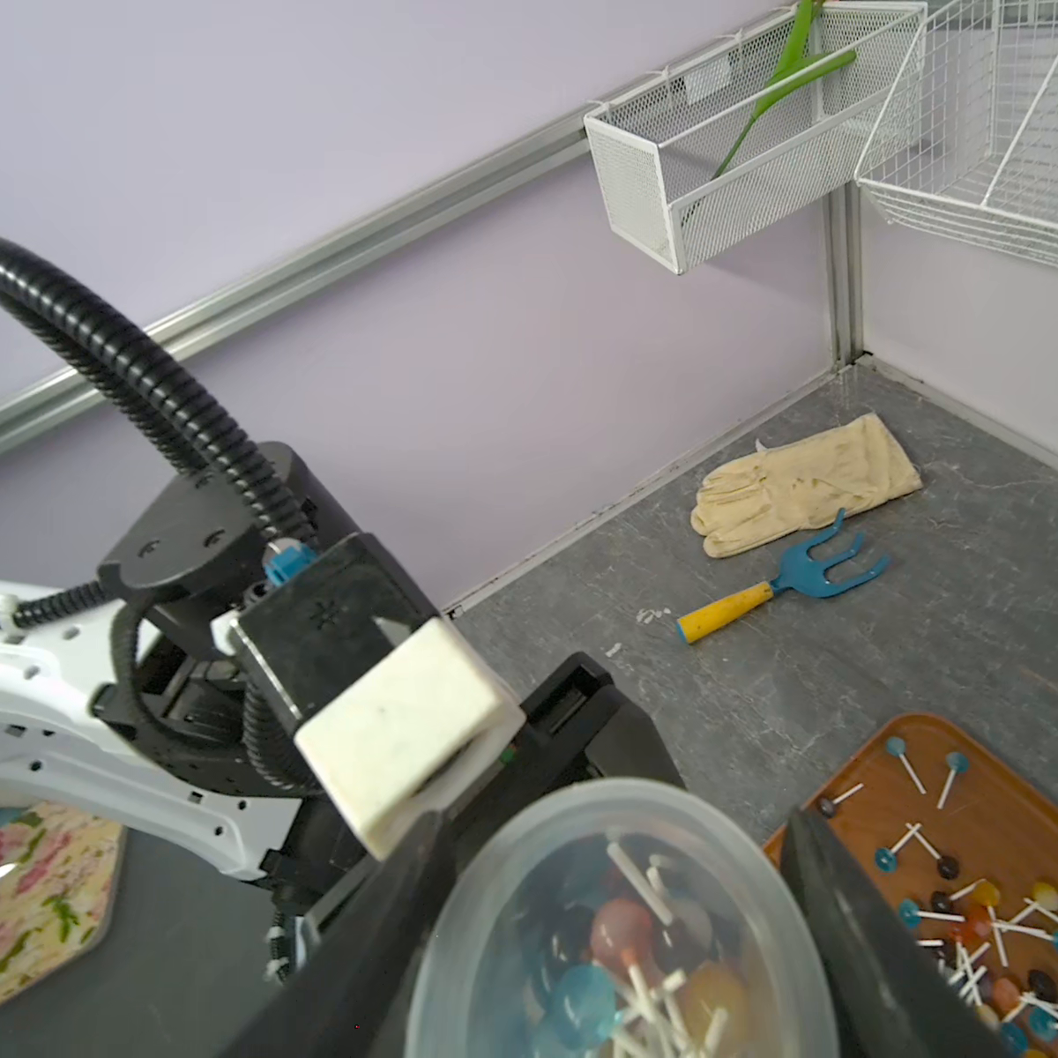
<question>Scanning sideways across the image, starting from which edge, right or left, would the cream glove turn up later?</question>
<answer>left</answer>
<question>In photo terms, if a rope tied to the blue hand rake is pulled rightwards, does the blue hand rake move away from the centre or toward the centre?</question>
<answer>away from the centre</answer>
